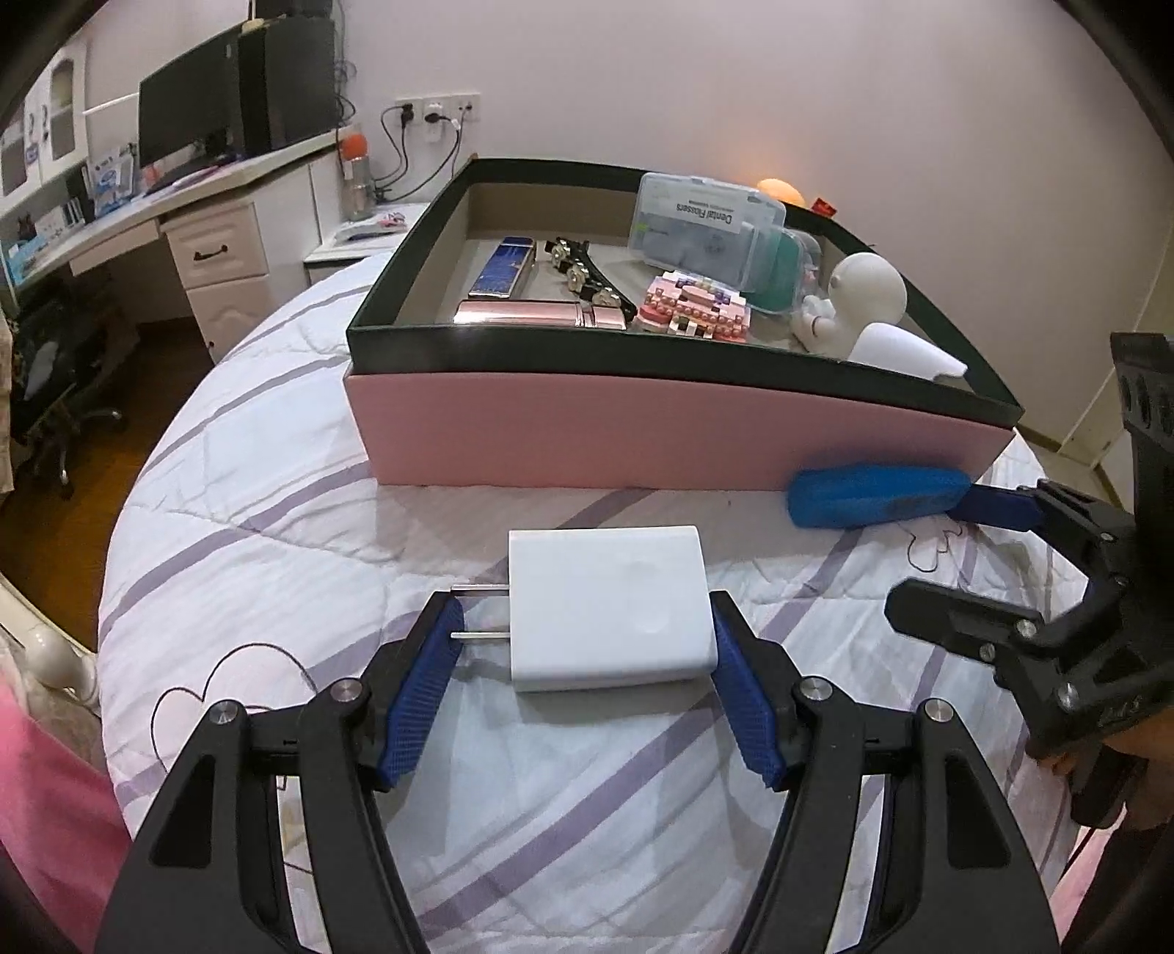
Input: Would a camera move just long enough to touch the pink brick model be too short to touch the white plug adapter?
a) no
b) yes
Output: a)
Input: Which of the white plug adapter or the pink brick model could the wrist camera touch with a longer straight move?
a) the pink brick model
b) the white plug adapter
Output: a)
